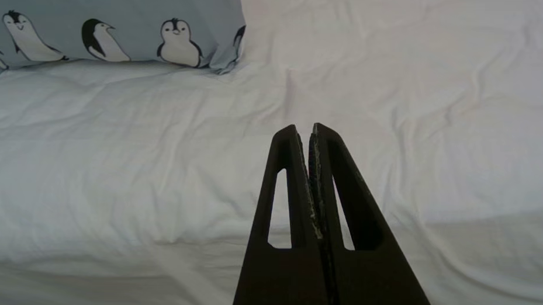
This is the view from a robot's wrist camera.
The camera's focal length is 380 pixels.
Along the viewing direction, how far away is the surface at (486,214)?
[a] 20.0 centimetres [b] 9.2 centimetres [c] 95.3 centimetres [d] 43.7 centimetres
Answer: [d] 43.7 centimetres
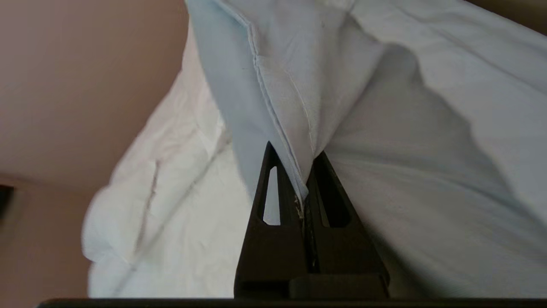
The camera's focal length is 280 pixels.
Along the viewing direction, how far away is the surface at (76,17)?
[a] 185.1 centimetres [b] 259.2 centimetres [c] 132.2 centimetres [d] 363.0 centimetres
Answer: [a] 185.1 centimetres
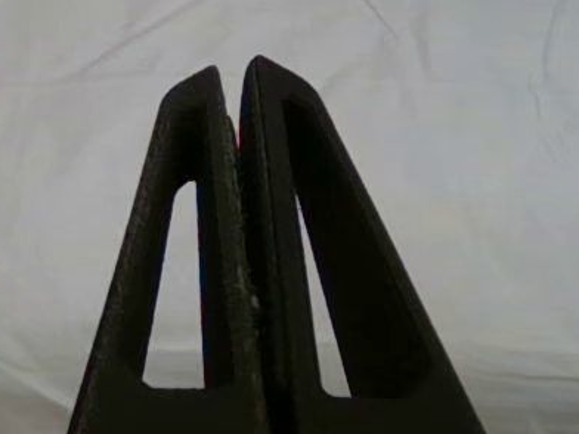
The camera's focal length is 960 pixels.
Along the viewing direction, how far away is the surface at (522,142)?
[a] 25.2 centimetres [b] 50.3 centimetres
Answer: [b] 50.3 centimetres
